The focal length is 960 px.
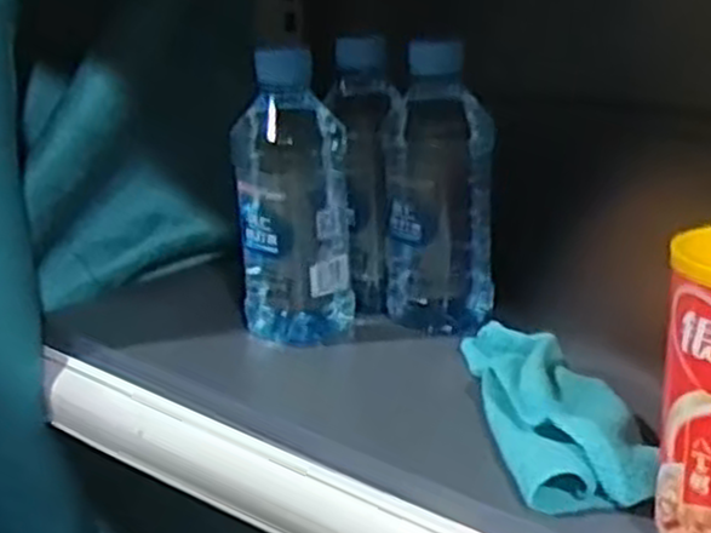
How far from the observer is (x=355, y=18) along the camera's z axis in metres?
0.769

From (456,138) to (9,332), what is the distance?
0.289 m

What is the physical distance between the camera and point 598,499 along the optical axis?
394 mm

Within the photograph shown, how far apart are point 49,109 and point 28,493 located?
24.6 centimetres

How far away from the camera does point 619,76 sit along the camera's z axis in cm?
87.8

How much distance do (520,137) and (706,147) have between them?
0.188 meters

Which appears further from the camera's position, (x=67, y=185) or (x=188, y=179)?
(x=188, y=179)

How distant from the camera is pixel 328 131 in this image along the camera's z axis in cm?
57.4

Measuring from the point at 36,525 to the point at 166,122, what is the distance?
0.284m

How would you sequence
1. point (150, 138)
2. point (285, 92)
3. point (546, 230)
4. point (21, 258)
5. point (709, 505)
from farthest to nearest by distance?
point (546, 230) > point (150, 138) > point (21, 258) > point (285, 92) > point (709, 505)

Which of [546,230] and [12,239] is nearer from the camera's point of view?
[12,239]

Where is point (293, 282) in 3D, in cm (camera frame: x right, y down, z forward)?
(-3.6, 0.9, 55.6)

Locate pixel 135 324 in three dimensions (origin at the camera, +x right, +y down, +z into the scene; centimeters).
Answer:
(-15.4, 4.0, 67.6)

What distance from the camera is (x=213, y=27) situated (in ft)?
2.284

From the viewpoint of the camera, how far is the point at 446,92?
0.562 m

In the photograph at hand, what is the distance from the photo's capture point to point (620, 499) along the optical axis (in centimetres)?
38.7

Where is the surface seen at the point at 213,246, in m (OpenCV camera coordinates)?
(-0.107, -0.015, 0.730)

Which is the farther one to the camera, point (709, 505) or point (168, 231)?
point (168, 231)

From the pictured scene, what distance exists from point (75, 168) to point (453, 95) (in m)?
0.258

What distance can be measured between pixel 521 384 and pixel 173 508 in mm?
403

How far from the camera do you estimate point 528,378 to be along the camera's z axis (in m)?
0.458

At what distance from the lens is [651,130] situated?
90.0cm

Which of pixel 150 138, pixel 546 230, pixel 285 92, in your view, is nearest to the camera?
pixel 285 92
